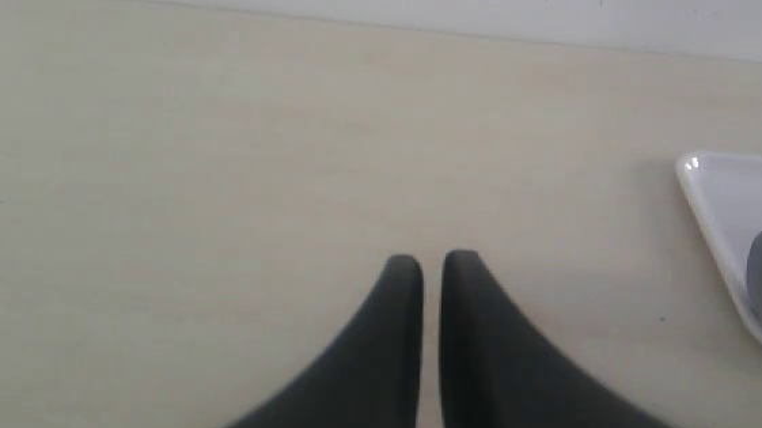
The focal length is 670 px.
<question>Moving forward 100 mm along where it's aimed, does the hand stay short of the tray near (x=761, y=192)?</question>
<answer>yes</answer>
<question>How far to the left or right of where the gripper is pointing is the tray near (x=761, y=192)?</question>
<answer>That's 231 mm to the right.</answer>
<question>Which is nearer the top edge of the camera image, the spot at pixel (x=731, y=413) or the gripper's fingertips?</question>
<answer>The gripper's fingertips are closer to the top edge than the spot at pixel (x=731, y=413).</answer>
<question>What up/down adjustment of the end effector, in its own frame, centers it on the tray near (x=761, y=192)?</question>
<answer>Shift 121 mm down.</answer>
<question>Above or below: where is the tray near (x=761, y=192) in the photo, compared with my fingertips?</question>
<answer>The tray near (x=761, y=192) appears above the fingertips in the photo.</answer>
